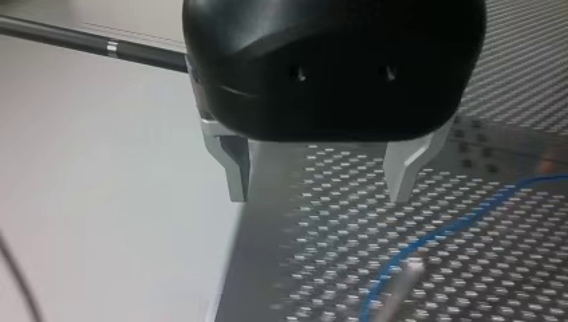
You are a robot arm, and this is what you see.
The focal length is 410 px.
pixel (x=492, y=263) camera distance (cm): 40.4
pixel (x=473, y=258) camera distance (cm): 40.7
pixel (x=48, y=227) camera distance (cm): 37.5
